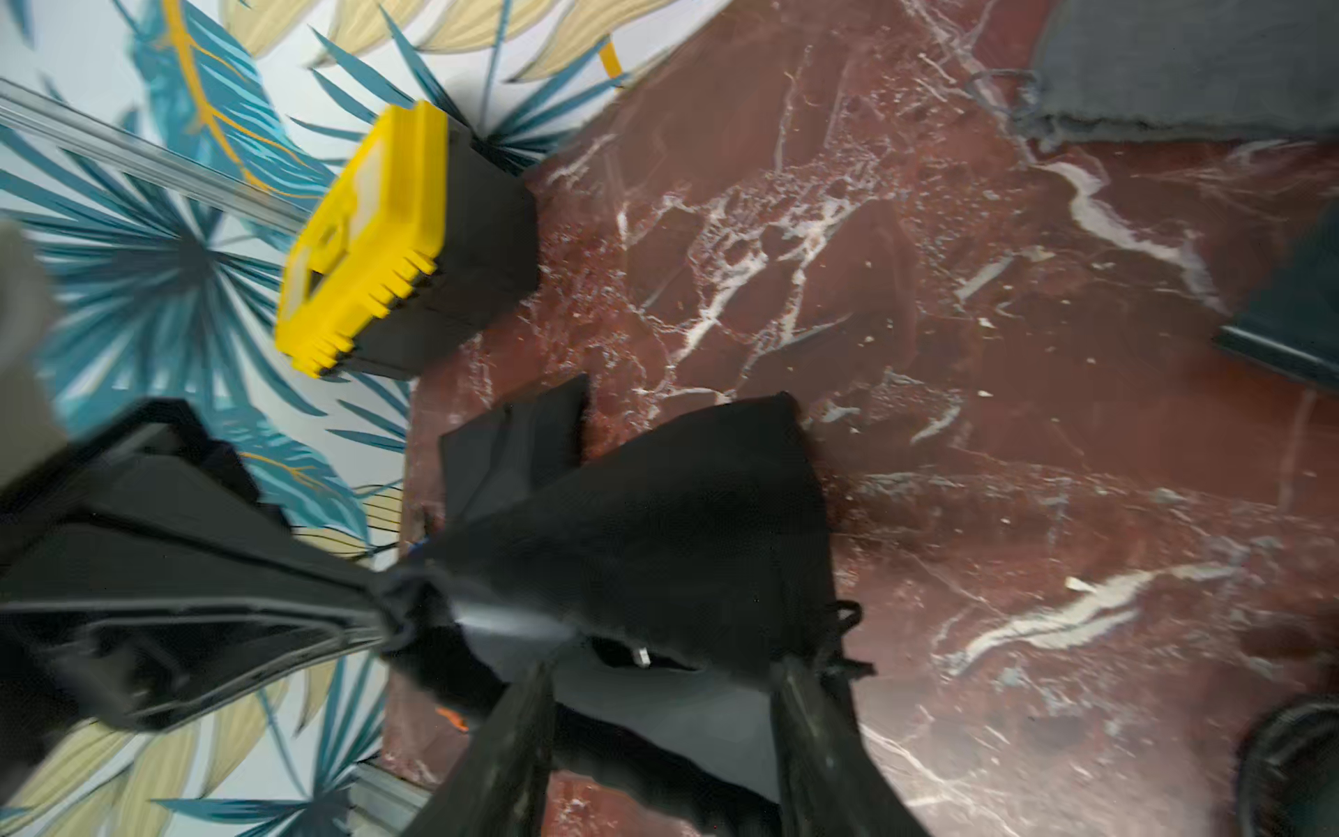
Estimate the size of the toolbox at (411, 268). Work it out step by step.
Actual size ≈ 33.4 cm
Edge pixels: (342, 369), (486, 160)
Apparent size = √((486 − 342)² + (369 − 160)²) = 254 px
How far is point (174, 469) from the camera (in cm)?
13.4
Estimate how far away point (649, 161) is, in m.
0.491
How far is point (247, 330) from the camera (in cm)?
66.3
